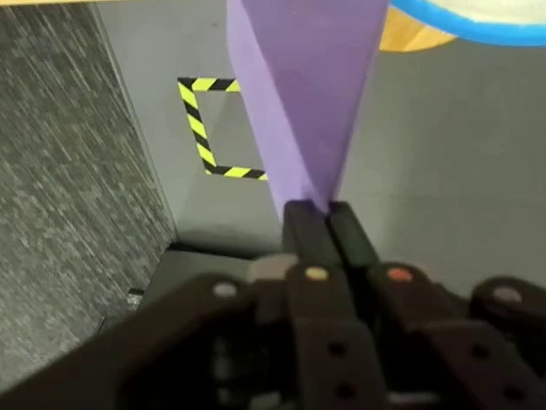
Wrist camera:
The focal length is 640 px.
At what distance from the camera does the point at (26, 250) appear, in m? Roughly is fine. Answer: roughly 3.27 meters
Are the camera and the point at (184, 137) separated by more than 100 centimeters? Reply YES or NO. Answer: YES
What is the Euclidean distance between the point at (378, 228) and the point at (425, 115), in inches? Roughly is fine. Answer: roughly 22 inches
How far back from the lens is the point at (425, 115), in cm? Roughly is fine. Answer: roughly 193 centimeters
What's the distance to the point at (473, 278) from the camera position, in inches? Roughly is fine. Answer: roughly 96 inches
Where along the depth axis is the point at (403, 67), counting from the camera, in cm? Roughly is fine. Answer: roughly 182 centimeters
